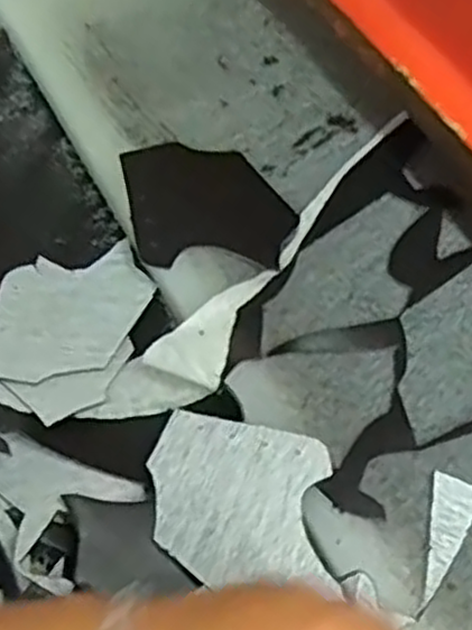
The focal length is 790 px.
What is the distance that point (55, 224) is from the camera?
584 mm

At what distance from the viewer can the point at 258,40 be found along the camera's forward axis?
2.066ft

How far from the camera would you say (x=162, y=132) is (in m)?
0.59

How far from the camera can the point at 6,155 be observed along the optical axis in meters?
0.62

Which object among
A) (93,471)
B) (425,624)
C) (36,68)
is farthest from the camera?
(36,68)

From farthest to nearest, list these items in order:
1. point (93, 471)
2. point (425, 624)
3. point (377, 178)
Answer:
point (377, 178) → point (93, 471) → point (425, 624)

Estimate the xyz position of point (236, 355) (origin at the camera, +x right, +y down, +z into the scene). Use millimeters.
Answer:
(0, 26, 475)

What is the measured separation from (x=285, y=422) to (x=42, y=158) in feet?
1.00

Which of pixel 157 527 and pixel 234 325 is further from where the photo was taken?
pixel 234 325

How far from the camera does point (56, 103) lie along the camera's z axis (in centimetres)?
64.0

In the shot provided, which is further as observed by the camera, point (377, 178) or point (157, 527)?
point (377, 178)

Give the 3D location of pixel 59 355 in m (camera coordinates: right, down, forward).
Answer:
(-0.115, 0.028, 0.513)

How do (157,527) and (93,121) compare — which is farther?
(93,121)

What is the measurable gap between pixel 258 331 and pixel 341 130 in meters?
0.17

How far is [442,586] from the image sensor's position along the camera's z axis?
40.4 cm

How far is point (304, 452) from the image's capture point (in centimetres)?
44.3

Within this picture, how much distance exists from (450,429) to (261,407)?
0.11 metres

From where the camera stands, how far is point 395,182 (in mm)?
551

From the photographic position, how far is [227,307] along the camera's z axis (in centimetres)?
49.8

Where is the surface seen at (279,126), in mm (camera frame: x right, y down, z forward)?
(30, -130, 583)

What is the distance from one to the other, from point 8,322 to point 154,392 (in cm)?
11.4

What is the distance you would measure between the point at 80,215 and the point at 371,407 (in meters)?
0.26

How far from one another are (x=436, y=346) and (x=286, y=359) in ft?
0.30
